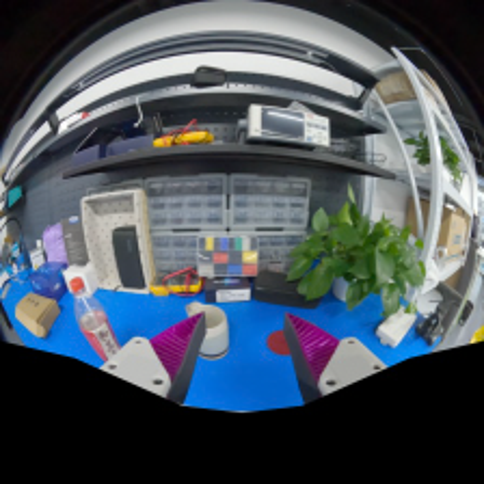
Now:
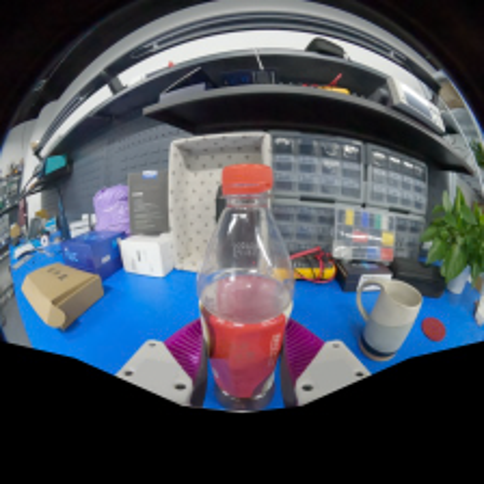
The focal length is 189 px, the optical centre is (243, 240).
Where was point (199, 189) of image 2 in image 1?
[105, 228]
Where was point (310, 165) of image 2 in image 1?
[177, 203]
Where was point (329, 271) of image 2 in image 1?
[195, 286]
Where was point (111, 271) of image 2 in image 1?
[61, 294]
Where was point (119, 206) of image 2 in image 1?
[59, 243]
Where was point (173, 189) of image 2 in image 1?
[87, 233]
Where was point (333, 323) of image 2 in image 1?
hidden
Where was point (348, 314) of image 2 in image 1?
hidden
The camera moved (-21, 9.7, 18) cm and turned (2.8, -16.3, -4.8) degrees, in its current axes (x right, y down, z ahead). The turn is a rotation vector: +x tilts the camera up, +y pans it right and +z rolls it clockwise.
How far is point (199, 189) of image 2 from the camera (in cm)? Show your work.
Match in image 1: (105, 228)
Lens distortion: too large to triangulate
Estimated depth ~ 51.4 cm
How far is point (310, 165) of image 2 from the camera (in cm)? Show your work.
Match in image 1: (177, 203)
Lens distortion: too large to triangulate
Estimated depth ~ 45.5 cm
